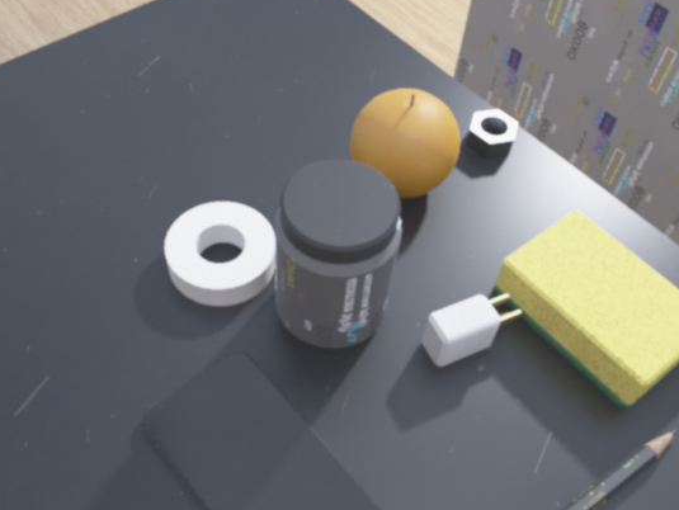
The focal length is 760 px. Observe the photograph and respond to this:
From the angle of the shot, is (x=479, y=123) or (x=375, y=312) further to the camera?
(x=479, y=123)

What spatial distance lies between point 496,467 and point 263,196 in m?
0.237

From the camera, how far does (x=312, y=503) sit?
1.291ft

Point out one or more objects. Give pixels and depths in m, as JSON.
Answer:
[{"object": "nut", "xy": [495, 127], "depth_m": 0.574}, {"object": "pencil", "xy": [602, 490], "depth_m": 0.406}, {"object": "sponge", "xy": [602, 307], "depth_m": 0.449}]

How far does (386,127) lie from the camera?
1.599ft

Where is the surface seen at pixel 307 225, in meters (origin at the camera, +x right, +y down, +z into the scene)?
(-0.016, -0.015, 0.388)

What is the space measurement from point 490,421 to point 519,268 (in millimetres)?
94

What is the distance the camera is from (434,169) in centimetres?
49.5

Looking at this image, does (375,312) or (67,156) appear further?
(67,156)

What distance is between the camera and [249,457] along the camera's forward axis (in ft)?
1.332

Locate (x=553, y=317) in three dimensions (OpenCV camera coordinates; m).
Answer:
(0.127, 0.037, 0.454)

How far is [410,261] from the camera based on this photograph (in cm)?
50.2

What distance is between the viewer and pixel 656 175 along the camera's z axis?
36.38 inches

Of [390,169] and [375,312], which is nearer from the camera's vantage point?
[375,312]

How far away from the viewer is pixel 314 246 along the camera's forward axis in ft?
1.255

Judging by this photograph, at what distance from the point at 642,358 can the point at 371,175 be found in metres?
0.183

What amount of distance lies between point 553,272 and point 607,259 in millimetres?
36

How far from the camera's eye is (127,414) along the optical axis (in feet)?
1.395
